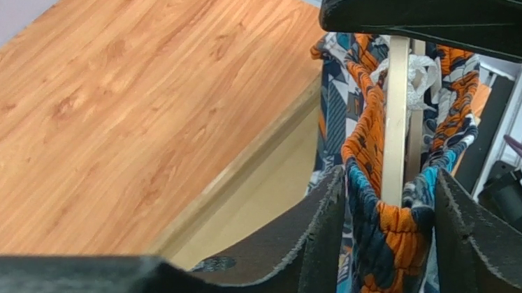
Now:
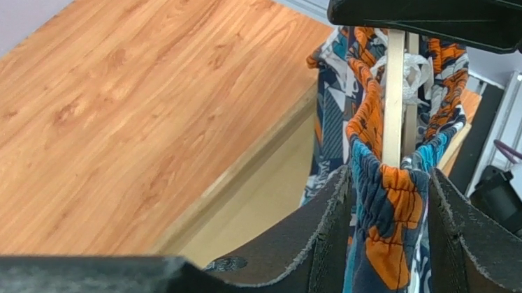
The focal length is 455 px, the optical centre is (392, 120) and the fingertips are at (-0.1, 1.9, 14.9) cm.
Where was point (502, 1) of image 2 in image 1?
out of view
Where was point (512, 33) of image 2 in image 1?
out of view
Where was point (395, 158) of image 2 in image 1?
[396, 188]
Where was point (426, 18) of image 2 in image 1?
[434, 23]
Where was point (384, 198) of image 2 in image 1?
[382, 242]
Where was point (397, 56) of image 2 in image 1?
[399, 65]
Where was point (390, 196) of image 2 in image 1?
[389, 240]
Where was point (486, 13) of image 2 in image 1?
[503, 16]
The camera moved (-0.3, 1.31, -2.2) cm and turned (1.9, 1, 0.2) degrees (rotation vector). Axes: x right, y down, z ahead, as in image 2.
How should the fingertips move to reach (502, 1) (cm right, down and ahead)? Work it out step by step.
Same point in image 1: out of view, so can't triangulate
Depth ~ 17.6 cm
Right of the camera = (x - centre x) * depth / focal length = (502 - 392) * 17.6 / 455 = 4.3 cm
Down from the camera = (y - centre y) * depth / focal length = (1 - 120) * 17.6 / 455 = -4.6 cm
From the fingertips = (right, down, depth) - fingertips = (4.3, -4.6, 17.6) - (-0.1, 1.9, 14.9) = (4.4, -6.5, 2.7) cm
Between the fingers? no
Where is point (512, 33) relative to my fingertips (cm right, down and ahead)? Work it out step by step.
Same point in image 1: out of view, so can't triangulate
Depth ~ 18.8 cm
Right of the camera = (x - centre x) * depth / focal length = (512 - 392) * 18.8 / 455 = 5.0 cm
Down from the camera = (y - centre y) * depth / focal length = (33 - 120) * 18.8 / 455 = -3.6 cm
From the fingertips = (right, down, depth) - fingertips = (5.0, -3.6, 18.8) - (-0.1, 1.9, 14.9) = (5.1, -5.5, 3.9) cm
Between the fingers? no
